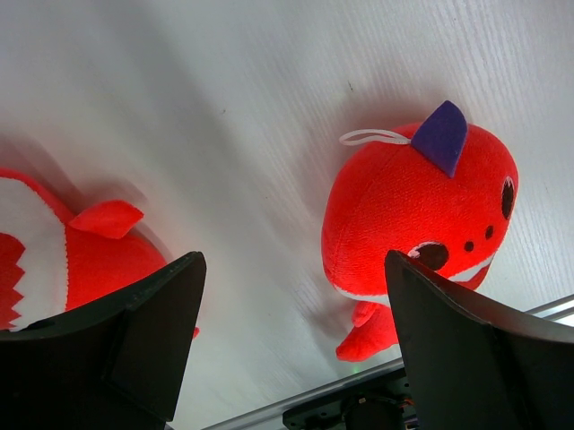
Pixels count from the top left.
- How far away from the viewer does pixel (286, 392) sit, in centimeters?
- I'd say 39.3 cm.
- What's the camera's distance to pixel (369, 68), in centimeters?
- Its depth is about 22.4 cm.
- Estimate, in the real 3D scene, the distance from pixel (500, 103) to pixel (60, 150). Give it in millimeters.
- Just about 309 mm.
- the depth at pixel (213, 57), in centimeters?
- Its depth is about 21.9 cm.
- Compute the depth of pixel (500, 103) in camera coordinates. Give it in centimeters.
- Its depth is about 23.7 cm.
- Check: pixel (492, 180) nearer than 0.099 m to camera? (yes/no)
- No.
